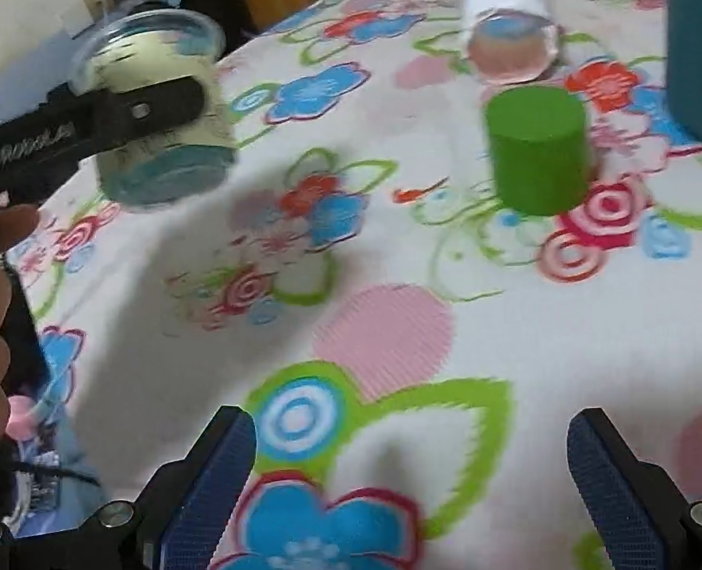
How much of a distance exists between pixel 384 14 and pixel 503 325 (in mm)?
411

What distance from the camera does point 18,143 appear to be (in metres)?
0.11

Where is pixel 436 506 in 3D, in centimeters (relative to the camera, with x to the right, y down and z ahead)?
(2.8, 7.7, 15.5)

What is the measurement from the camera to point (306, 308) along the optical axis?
0.765ft

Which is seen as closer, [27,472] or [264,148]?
[264,148]

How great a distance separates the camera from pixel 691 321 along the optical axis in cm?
16.1

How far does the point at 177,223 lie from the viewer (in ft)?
1.05

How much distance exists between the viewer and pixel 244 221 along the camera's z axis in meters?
0.29

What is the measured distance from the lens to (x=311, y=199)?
285 millimetres

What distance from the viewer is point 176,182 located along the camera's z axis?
197mm

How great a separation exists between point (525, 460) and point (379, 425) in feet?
0.19

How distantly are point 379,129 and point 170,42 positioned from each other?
161mm

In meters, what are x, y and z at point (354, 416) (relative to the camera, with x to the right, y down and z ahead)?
(0.001, 0.052, 0.189)

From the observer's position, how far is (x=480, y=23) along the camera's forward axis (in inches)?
10.68

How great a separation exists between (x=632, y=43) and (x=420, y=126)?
0.19 meters

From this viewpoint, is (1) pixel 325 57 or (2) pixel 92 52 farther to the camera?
(1) pixel 325 57

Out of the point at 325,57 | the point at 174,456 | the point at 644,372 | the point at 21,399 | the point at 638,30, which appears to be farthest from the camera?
the point at 21,399
